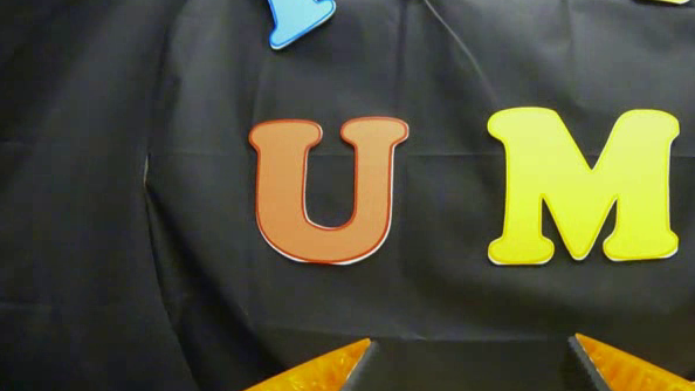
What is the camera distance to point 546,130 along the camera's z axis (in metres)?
0.53

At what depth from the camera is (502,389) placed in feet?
1.80

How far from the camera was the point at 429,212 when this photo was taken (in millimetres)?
599

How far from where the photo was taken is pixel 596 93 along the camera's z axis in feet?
1.63

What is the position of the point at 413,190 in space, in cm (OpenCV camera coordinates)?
(10.9, -1.0, 61.1)

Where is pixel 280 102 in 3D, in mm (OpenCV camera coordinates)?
(-142, -201, 715)

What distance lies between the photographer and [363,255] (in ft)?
2.09

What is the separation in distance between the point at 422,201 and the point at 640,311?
1.455 feet

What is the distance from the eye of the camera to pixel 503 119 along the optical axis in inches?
21.78

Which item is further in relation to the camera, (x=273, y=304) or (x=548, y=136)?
(x=273, y=304)

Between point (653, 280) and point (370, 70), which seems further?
point (370, 70)

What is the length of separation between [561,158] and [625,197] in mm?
133

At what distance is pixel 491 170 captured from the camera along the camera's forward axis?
22.21 inches

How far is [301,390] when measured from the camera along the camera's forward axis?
4.21 inches

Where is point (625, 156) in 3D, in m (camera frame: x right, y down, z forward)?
(0.438, -0.074, 0.475)

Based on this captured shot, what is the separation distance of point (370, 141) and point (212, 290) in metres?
0.46

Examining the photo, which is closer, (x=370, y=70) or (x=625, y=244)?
(x=625, y=244)

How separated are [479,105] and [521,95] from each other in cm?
7.4

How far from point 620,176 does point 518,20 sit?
0.36 m

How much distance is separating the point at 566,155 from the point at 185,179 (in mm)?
705

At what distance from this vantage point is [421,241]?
0.60 metres

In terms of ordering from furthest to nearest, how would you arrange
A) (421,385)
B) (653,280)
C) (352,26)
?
1. (352,26)
2. (421,385)
3. (653,280)

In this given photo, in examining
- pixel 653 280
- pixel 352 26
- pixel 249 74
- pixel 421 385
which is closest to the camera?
pixel 653 280
